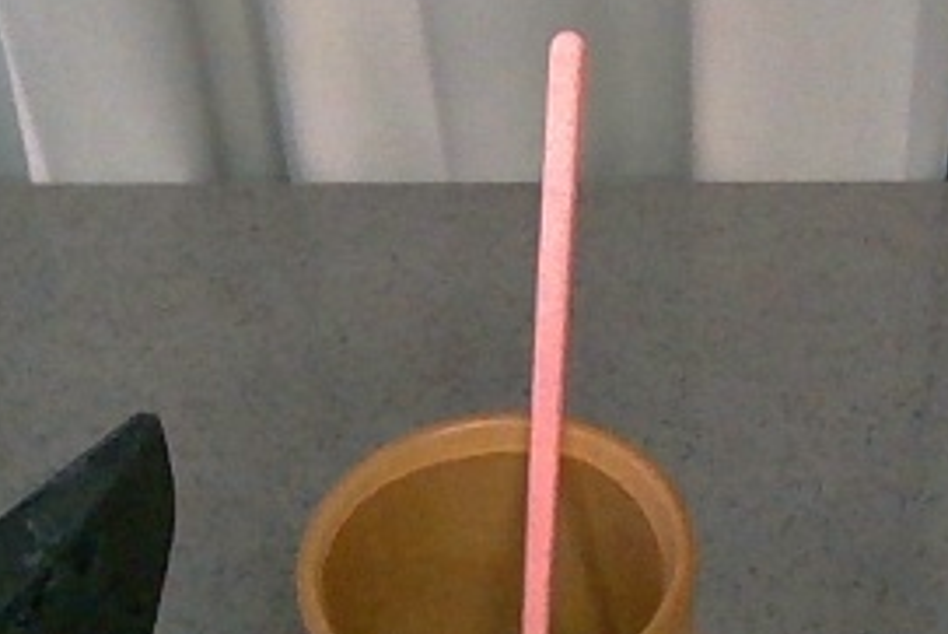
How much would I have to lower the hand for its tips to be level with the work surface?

approximately 10.8 inches

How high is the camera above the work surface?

approximately 13.5 inches

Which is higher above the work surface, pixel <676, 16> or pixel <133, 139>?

pixel <676, 16>

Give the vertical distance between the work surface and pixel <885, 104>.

approximately 1.7 inches

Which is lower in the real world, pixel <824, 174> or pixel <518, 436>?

pixel <824, 174>

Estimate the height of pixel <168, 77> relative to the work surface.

approximately 2.1 inches

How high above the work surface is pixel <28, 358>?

approximately 0.0 inches

